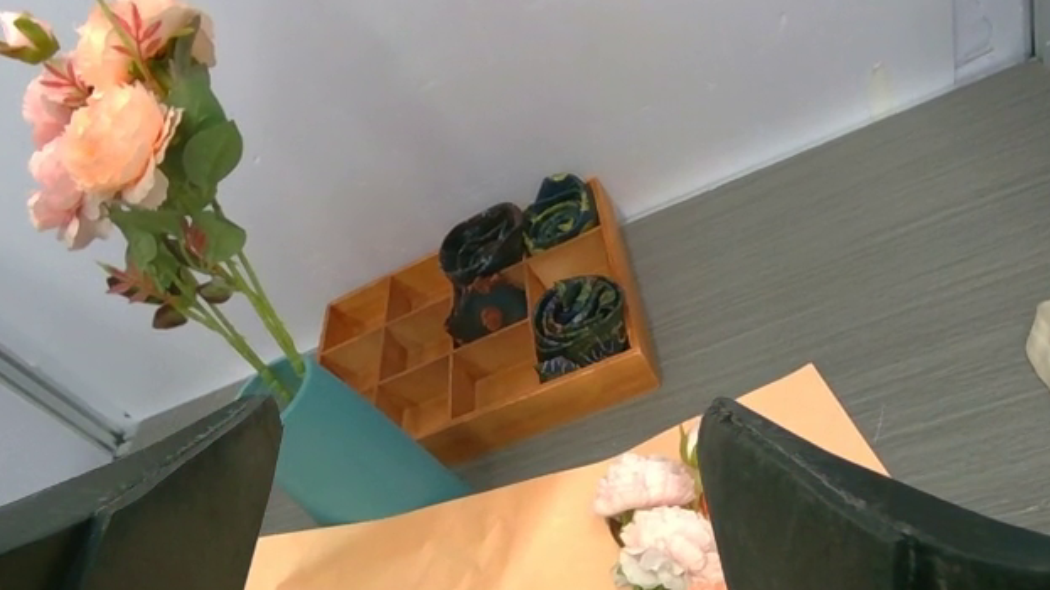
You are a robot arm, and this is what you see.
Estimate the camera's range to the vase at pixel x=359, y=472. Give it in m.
0.480 metres
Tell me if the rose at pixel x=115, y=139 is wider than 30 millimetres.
yep
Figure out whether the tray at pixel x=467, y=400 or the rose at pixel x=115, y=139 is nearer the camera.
the rose
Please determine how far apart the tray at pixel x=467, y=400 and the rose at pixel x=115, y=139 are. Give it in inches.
14.6 inches
